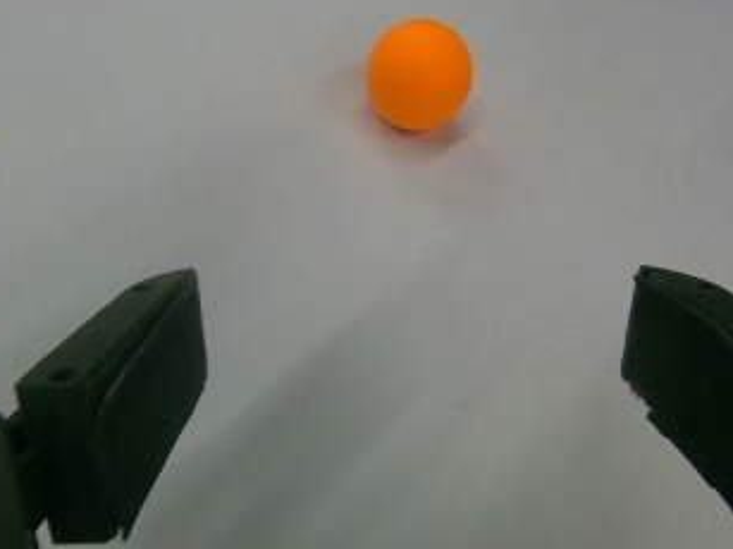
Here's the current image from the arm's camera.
To grasp the orange ball, what opening width is needed (centimeters)? 3.8 cm
what depth is the orange ball at
In centimeters, please. 17.9 cm
